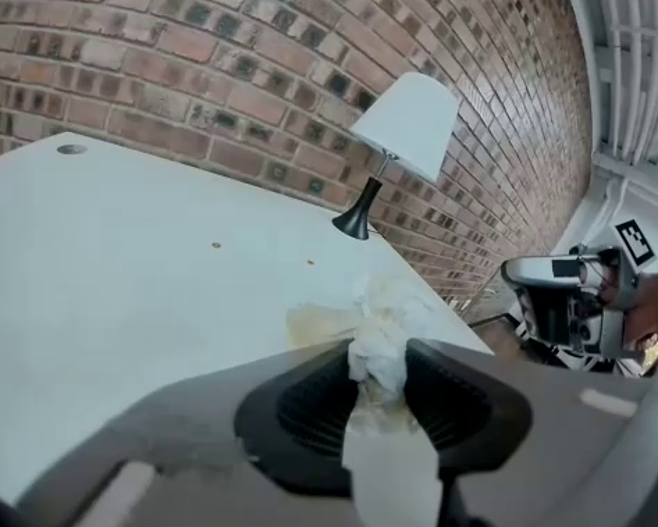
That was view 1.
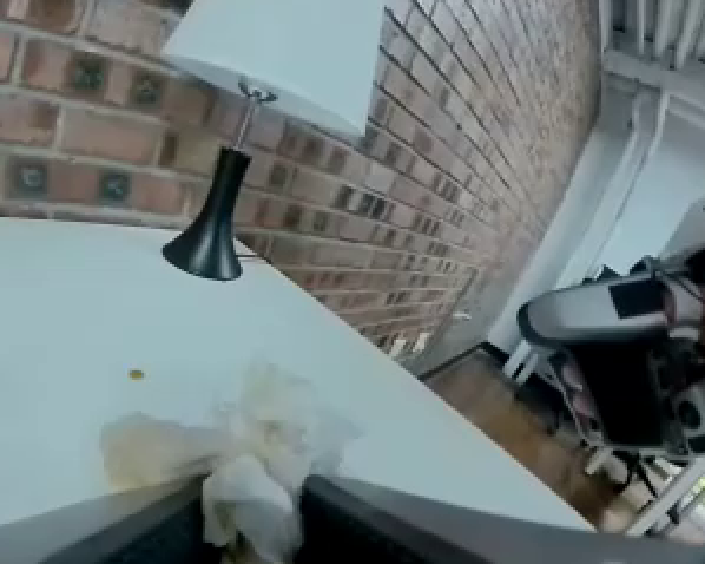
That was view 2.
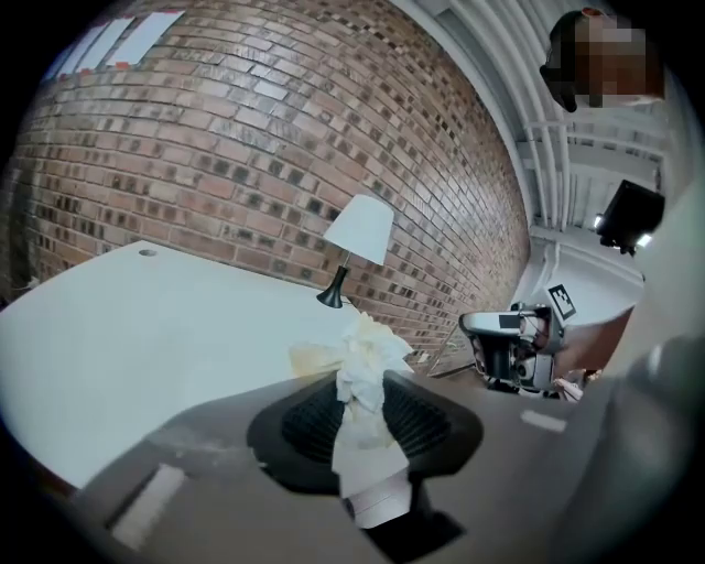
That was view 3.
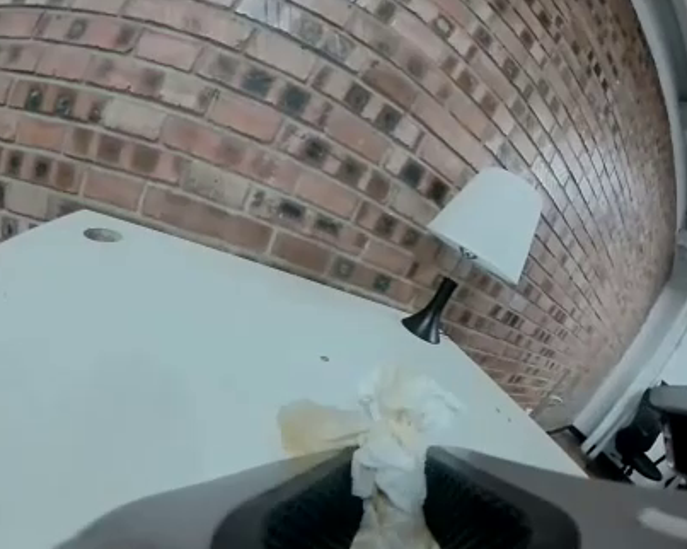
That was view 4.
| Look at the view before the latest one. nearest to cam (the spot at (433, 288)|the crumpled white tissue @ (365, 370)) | crumpled white tissue @ (365, 370) |
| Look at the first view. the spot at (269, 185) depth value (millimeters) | 481 |
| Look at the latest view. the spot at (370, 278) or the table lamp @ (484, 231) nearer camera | table lamp @ (484, 231) |
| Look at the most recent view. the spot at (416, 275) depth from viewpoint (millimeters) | 612 |
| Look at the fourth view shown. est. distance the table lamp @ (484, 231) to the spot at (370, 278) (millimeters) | 267 |
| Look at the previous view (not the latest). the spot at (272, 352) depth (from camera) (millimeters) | 254 |
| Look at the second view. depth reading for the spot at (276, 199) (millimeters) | 579 |
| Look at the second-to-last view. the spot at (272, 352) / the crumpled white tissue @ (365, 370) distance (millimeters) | 221 |
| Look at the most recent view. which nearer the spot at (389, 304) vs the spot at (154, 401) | spot at (154, 401) |
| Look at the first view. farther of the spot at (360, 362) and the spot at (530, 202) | spot at (530, 202) |
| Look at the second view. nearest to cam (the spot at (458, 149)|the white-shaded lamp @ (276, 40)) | white-shaded lamp @ (276, 40) |
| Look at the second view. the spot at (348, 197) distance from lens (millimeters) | 724 |
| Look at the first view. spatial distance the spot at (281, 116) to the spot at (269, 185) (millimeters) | 161 |
